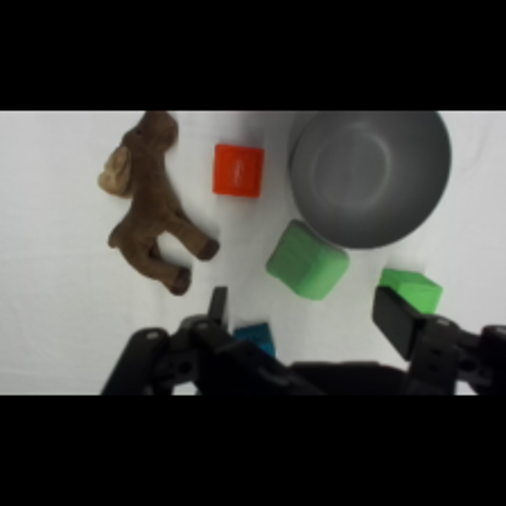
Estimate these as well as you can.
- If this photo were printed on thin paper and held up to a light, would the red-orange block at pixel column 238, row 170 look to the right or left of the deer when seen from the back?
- left
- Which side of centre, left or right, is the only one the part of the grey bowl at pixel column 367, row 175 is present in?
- right
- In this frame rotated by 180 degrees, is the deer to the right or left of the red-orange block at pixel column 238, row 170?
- right
